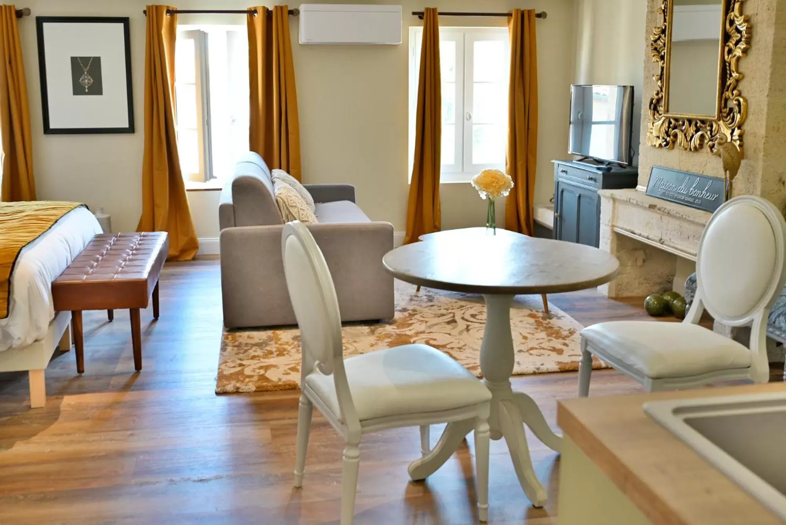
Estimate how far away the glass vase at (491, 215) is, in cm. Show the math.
Edge pixels: (492, 198), (492, 234)
Real size ≈ 19.7 cm
Size in the image = 234 - 198 = 36 px
Focal length ≈ 780 px
Distance from the camera = focal length * real size / size in the image = 780 * 19.7 / 36 = 426.8 cm
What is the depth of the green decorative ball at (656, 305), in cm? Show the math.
Edge pixels: (643, 305), (668, 305)
Real size ≈ 14.7 cm
Size in the image = 668 - 643 = 25 px
Distance from the camera = focal length * real size / size in the image = 780 * 14.7 / 25 = 458.6 cm
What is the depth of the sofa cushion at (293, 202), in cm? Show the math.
Edge pixels: (277, 181), (312, 224)
Real size ≈ 31.5 cm
Size in the image = sqrt((312 - 277)^2 + (224 - 181)^2) = 55 px
Distance from the camera = focal length * real size / size in the image = 780 * 31.5 / 55 = 446.7 cm
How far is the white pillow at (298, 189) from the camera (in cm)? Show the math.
Edge pixels: (271, 171), (314, 202)
Real size ≈ 36.5 cm
Size in the image = sqrt((314 - 271)^2 + (202 - 171)^2) = 53 px
Distance from the camera = focal length * real size / size in the image = 780 * 36.5 / 53 = 537.2 cm
